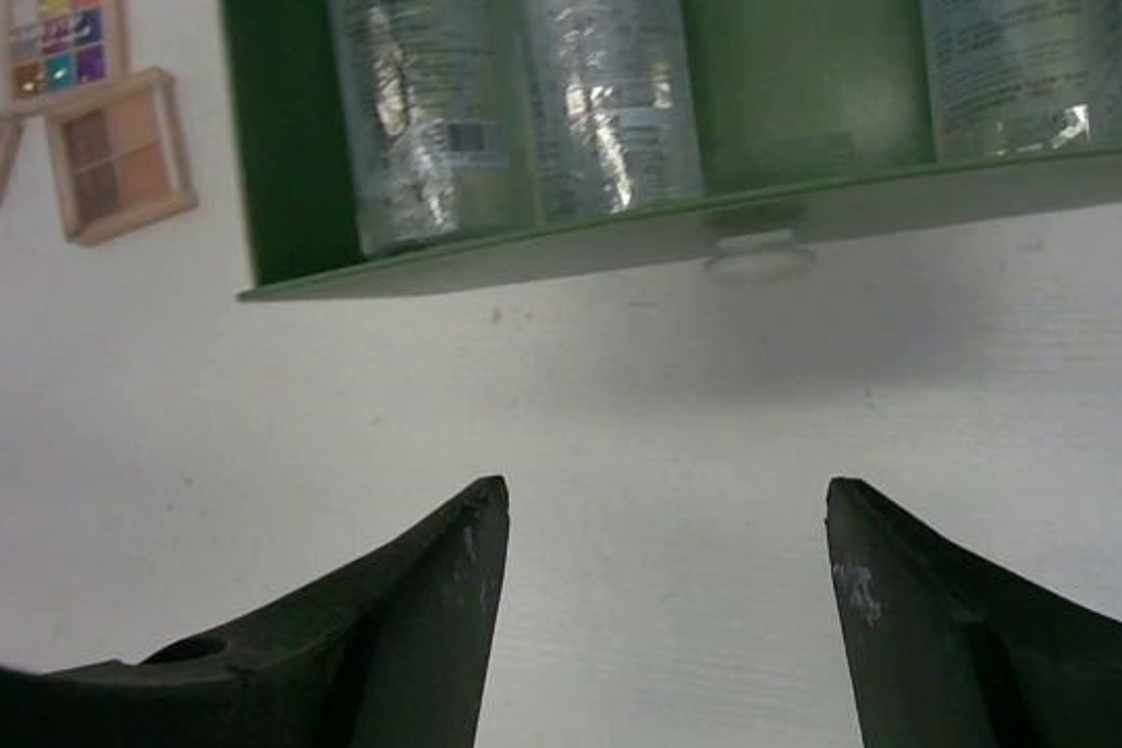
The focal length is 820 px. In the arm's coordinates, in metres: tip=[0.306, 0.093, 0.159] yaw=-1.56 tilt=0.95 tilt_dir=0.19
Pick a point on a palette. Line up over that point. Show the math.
Palette: at (115, 144)
Going straight down, the gripper lands at: (773, 472)
Error right in the picture: about -0.308 m
Error up in the picture: about 0.154 m
Picture right, in the arm's axes = (cos(yaw), sin(yaw)) = (cos(-1.56), sin(-1.56)) = (0.011, -1.000)
Picture up, in the arm's axes = (-sin(yaw), cos(yaw)) = (1.000, 0.011)
Move = error right * picture right + error up * picture up = -0.308 * (0.011, -1.000) + 0.154 * (1.000, 0.011) = (0.151, 0.310) m
Target = tip + move = (0.306, 0.093) + (0.151, 0.310) = (0.457, 0.403) m
Distance to move = sqrt(0.151^2 + 0.310^2) = 0.345 m
Lined up already (within 0.02 m)? 0.345 >= 0.02, so no
